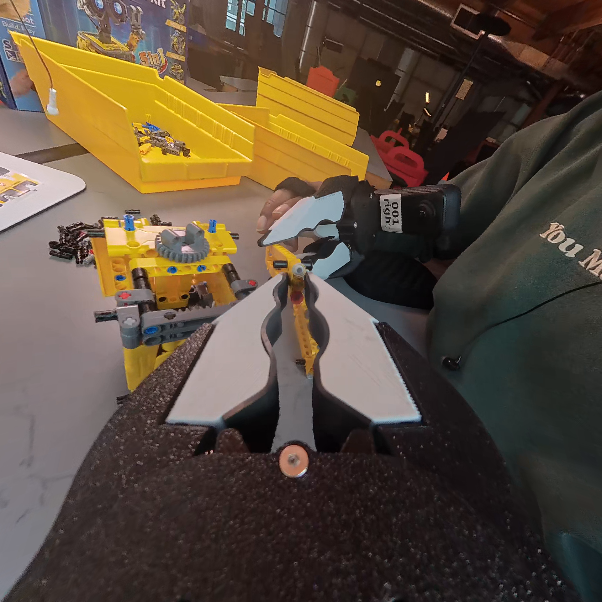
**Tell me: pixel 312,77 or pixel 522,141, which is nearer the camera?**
pixel 522,141

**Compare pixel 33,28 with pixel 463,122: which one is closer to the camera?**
pixel 33,28

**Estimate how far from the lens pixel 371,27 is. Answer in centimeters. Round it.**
414

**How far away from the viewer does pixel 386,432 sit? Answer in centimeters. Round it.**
6

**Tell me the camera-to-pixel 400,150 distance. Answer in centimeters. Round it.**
112

